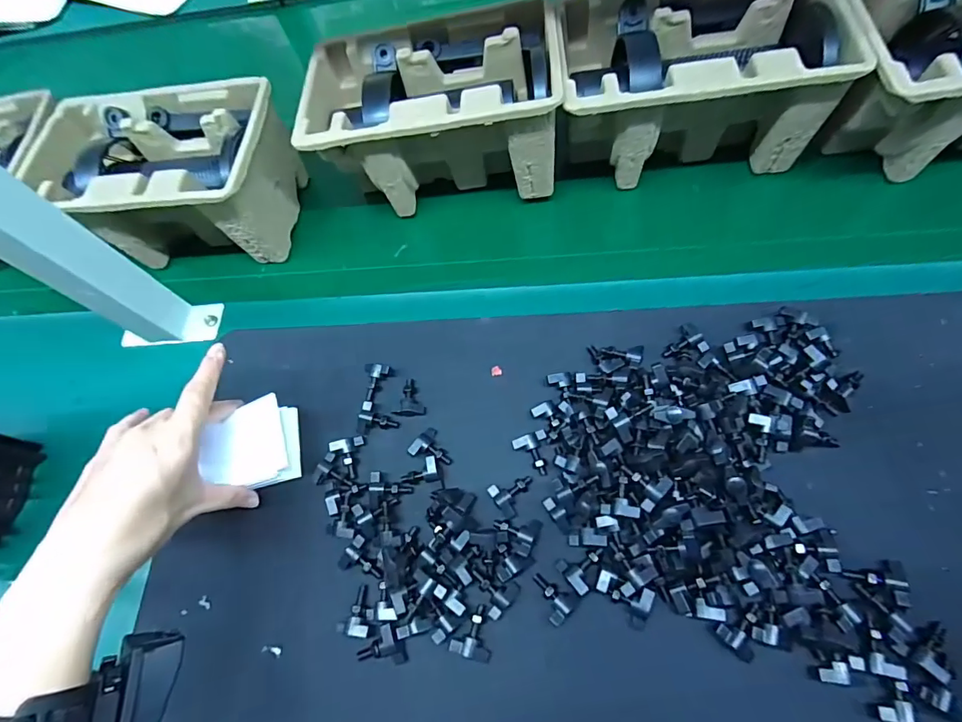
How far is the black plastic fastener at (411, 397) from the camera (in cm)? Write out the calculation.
Opposite edges: (410, 378), (410, 416)
Actual size ≈ 3.2 cm
Size in pixels = 416 − 378 = 38 px
Focal length ≈ 470 px
Depth = focal length × actual size ÷ size in pixels = 470 × 3.2 ÷ 38 = 39.6 cm
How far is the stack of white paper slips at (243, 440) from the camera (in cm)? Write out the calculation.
Opposite edges: (200, 440), (299, 440)
Actual size ≈ 7.8 cm
Size in pixels = 299 − 200 = 99 px
Depth = focal length × actual size ÷ size in pixels = 470 × 7.8 ÷ 99 = 37.0 cm
